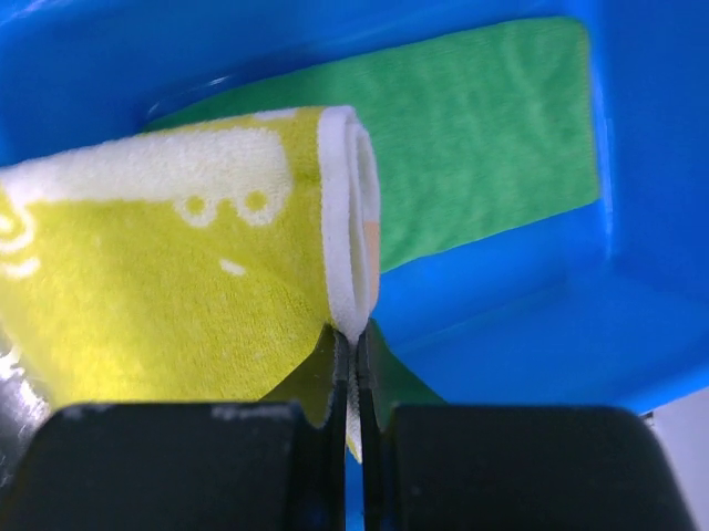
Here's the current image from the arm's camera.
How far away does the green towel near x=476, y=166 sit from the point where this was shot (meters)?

In camera coordinates, the green towel near x=476, y=166 has a depth of 0.310 m.

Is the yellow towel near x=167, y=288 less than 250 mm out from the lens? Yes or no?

yes

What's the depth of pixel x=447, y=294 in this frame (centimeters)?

Pixel x=447, y=294 lies at roughly 35.6 cm from the camera.

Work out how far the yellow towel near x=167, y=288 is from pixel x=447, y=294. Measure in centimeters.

The yellow towel near x=167, y=288 and pixel x=447, y=294 sit about 23.7 cm from each other.

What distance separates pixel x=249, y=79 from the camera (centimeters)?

Pixel x=249, y=79 lies at roughly 26.4 cm from the camera.

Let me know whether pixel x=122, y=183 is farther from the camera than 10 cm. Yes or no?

yes

